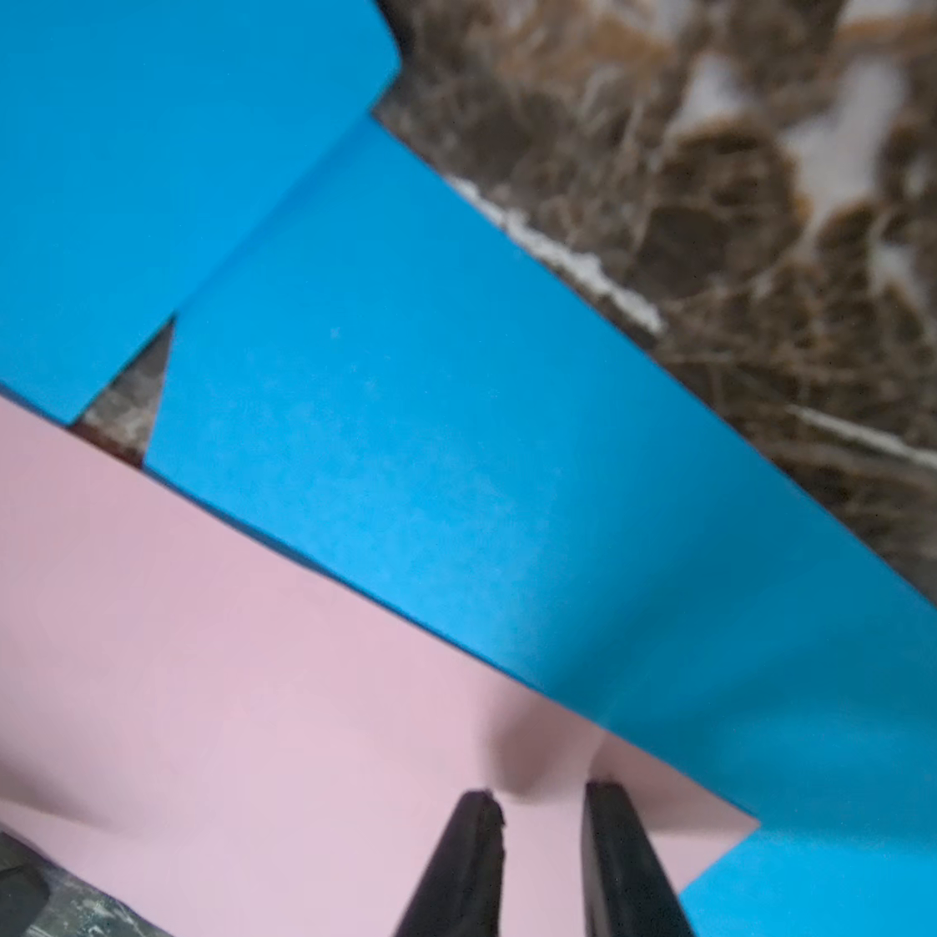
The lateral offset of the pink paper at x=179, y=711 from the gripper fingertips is 71 millimetres left.
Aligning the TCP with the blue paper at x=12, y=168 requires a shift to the left.
